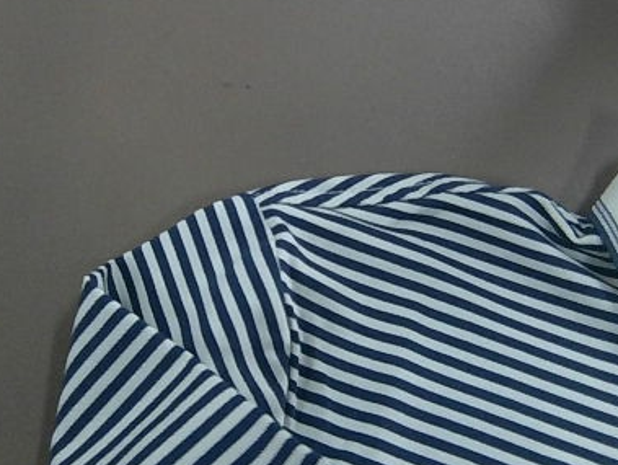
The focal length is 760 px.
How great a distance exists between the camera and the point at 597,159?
0.880 feet

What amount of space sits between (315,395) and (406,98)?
4.29 inches

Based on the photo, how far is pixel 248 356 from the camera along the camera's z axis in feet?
0.708

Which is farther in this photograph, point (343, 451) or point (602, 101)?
point (602, 101)

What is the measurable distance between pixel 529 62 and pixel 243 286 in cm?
13.8

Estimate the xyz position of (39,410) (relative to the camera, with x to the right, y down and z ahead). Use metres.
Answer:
(-0.076, 0.050, 0.211)

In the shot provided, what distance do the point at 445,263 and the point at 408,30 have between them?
9.0 centimetres

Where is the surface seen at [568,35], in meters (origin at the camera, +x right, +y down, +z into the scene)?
(0.095, -0.073, 0.285)

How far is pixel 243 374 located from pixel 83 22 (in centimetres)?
13.7

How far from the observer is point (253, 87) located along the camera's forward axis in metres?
0.260

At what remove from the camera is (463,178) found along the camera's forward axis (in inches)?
10.02

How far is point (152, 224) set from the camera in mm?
237

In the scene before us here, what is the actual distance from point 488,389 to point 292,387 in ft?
0.192

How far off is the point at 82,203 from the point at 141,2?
0.263 ft

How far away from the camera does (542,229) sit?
0.814 feet

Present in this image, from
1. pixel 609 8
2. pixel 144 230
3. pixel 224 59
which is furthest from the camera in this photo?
pixel 609 8

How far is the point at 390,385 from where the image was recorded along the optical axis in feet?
0.736

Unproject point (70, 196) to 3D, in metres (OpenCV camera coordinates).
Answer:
(-0.075, -0.011, 0.236)

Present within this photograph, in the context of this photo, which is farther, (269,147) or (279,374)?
(269,147)

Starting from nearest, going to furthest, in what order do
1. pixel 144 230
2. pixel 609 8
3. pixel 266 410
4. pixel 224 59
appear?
pixel 266 410
pixel 144 230
pixel 224 59
pixel 609 8

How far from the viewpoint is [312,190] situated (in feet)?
0.803

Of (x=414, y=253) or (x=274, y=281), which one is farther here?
(x=414, y=253)

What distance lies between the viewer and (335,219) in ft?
0.786
